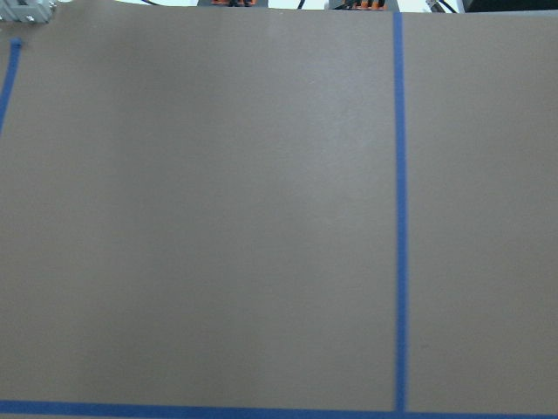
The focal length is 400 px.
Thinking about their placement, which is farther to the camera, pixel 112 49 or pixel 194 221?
pixel 112 49

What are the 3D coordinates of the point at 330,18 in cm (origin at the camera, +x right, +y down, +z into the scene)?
(5.5, -20.3, 43.2)

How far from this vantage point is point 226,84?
1.340 feet

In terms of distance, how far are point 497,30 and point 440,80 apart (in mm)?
92

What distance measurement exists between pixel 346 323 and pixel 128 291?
0.630 feet

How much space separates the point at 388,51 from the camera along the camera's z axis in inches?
16.59

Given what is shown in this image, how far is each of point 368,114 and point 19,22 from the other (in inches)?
15.01

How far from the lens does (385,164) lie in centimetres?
38.7

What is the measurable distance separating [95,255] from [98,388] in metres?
0.111

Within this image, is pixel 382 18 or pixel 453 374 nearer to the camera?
pixel 453 374

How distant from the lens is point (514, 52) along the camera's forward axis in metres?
0.423

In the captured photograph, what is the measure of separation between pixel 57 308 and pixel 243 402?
7.06 inches

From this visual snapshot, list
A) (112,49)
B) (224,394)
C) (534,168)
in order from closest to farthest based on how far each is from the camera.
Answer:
(224,394) → (534,168) → (112,49)

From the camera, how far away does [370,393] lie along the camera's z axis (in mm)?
334

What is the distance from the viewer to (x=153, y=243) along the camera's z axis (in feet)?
1.195

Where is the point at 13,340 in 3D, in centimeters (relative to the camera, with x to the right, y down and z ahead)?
(-22.6, 11.2, 34.1)

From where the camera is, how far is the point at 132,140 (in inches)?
15.39

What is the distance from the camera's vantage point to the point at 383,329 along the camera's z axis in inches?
13.66

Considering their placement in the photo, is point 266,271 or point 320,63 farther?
point 320,63

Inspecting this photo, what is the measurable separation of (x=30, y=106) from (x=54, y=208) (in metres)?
0.113

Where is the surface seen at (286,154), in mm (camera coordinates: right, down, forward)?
(7, -51, 389)

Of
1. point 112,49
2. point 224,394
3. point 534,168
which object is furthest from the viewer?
point 112,49

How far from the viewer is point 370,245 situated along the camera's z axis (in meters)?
0.366
